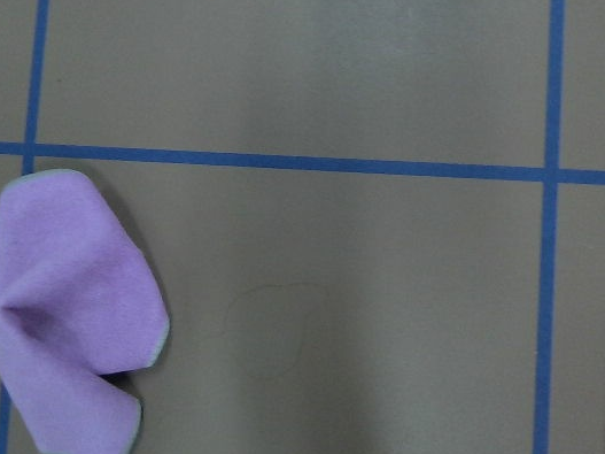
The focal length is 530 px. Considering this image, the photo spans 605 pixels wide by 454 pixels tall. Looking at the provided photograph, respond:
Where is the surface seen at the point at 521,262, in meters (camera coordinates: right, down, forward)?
(0.156, 0.025, 0.378)

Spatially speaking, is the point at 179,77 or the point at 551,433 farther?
the point at 179,77

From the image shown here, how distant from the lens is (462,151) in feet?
1.26

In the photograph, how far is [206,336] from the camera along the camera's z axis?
0.41 meters

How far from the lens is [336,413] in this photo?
393 mm

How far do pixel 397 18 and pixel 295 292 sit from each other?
21.8 cm

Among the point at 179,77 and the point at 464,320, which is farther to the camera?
the point at 179,77

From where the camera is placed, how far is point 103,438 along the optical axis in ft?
1.27

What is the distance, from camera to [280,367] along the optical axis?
15.70 inches

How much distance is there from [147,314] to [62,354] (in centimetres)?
6.5

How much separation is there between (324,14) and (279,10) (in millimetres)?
35

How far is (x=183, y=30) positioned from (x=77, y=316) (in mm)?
233

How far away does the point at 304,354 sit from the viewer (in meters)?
0.40

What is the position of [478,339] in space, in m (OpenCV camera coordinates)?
(0.125, 0.080, 0.381)

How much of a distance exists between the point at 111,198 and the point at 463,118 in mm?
276

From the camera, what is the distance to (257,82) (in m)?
0.41

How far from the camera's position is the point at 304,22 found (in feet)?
1.32

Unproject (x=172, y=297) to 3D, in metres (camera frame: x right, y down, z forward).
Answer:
(-0.100, 0.054, 0.411)

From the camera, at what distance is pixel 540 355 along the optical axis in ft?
1.23

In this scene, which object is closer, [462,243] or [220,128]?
[462,243]

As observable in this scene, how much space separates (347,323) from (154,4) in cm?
29.2
